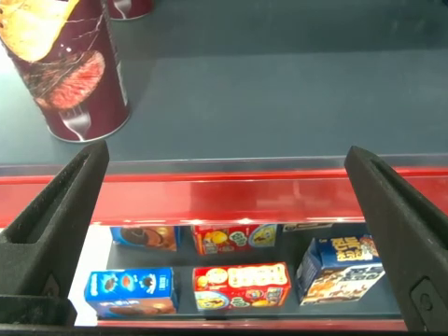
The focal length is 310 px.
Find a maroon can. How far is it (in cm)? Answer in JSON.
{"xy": [51, 31], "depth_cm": 17.1}
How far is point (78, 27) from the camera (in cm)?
17.5
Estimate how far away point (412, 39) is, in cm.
30.2
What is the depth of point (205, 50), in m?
0.30
